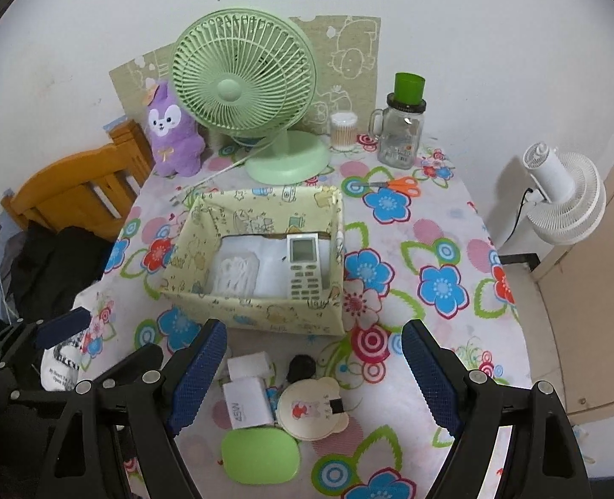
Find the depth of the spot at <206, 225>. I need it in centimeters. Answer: 34.9 cm
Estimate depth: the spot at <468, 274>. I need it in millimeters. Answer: 339 mm
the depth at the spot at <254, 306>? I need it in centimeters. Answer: 24.0 cm
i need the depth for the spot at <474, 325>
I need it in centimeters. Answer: 29.5 cm
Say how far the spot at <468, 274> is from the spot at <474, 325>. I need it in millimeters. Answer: 82 mm
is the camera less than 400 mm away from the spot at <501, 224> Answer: no
